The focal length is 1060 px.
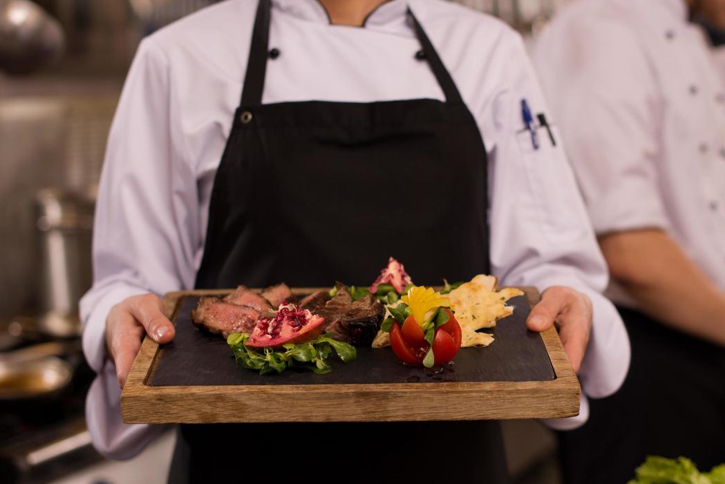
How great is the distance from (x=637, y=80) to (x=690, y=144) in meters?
0.19

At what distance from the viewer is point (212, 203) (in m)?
1.47

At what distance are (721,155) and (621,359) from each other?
3.07 feet

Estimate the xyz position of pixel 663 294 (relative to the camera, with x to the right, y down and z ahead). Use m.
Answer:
(0.59, 0.10, 2.06)

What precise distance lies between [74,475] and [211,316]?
131 cm

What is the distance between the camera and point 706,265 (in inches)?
86.7

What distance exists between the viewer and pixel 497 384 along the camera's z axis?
107cm

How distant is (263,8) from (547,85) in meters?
0.81

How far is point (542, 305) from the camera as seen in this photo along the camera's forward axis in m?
1.30

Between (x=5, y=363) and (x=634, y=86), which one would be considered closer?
(x=634, y=86)

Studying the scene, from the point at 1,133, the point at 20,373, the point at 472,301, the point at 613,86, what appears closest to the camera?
the point at 472,301

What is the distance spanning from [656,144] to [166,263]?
1114 mm

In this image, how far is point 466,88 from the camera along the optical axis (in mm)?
1533

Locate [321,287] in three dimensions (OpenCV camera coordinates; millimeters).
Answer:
(-57, 63, 1463)

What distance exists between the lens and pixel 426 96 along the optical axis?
59.7 inches

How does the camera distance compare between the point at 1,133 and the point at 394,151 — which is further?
the point at 1,133

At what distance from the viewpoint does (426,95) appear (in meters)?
1.52

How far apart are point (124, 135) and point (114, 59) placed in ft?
9.20

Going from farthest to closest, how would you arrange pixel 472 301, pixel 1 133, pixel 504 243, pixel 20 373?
1. pixel 1 133
2. pixel 20 373
3. pixel 504 243
4. pixel 472 301

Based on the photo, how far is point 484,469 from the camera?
1540 mm

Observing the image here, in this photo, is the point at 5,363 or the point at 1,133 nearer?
the point at 5,363

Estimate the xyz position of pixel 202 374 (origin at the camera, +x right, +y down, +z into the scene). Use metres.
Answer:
(-0.17, 0.14, 1.12)

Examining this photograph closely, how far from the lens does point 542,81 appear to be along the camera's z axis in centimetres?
217
